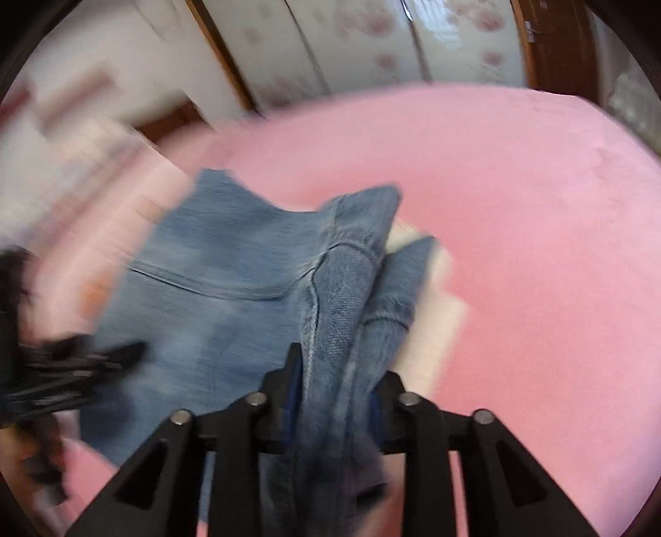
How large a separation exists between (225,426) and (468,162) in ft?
1.46

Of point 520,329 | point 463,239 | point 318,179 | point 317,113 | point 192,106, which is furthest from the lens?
point 192,106

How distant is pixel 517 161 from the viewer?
0.30 metres

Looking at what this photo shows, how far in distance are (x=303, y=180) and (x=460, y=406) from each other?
18.16 inches

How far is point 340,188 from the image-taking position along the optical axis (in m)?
0.40

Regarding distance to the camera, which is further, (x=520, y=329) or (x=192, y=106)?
(x=192, y=106)

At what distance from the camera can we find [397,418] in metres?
0.07

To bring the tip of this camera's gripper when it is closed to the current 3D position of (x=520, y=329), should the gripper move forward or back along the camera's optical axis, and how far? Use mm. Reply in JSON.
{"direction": "forward", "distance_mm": 45}

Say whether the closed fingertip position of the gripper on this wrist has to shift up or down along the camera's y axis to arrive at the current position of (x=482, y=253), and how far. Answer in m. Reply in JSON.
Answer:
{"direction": "up", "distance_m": 0.070}

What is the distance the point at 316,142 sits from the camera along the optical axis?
59.3 centimetres

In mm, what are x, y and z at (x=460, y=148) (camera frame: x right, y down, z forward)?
(234, -248, 369)

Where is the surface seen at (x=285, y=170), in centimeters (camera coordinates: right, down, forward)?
(-10.7, -26.6, 54.0)

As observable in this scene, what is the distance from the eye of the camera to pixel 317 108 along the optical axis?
0.87 m

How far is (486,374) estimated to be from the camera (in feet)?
0.55

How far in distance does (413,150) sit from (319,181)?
0.619 ft

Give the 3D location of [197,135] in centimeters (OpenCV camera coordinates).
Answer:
(-66.4, -74.3, 97.0)

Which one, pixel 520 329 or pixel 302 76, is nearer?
pixel 520 329

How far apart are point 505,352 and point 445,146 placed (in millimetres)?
388

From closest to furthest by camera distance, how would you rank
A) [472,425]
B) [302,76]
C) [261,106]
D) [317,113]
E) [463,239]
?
[472,425] → [463,239] → [317,113] → [302,76] → [261,106]

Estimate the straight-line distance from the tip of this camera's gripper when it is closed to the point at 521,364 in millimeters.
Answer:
160

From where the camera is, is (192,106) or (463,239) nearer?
(463,239)

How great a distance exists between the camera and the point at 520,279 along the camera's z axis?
200mm

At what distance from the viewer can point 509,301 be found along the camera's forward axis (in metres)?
0.19

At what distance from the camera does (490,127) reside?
393 mm

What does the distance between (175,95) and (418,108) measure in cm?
148.0

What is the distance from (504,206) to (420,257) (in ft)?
0.64

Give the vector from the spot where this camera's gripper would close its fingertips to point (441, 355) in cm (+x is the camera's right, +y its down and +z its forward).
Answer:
(8.2, 1.6, 4.4)
